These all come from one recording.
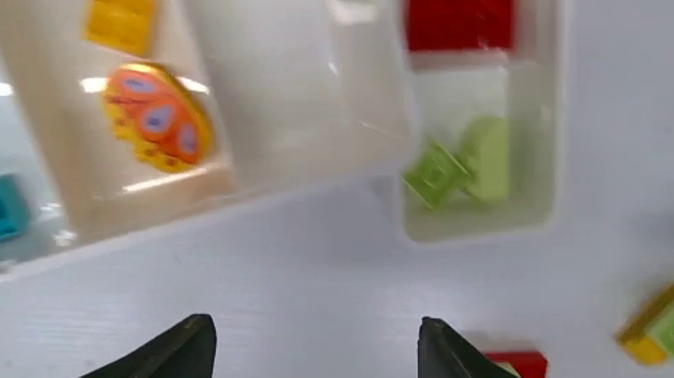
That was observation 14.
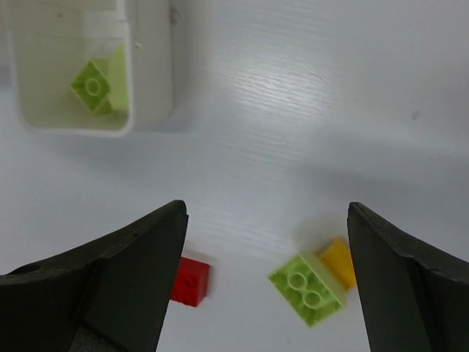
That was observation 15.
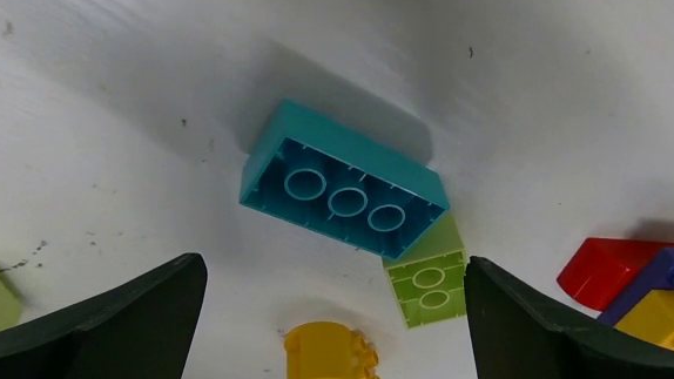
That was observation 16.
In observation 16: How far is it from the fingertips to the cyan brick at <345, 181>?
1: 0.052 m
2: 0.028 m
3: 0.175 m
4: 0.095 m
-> 2: 0.028 m
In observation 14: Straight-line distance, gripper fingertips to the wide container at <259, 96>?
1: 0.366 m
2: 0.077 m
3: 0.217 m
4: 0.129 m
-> 3: 0.217 m
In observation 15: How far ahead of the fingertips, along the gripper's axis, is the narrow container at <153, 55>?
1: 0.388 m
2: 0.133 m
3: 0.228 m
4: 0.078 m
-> 2: 0.133 m
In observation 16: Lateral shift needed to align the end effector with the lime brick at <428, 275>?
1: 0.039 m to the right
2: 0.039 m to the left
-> 1: 0.039 m to the right
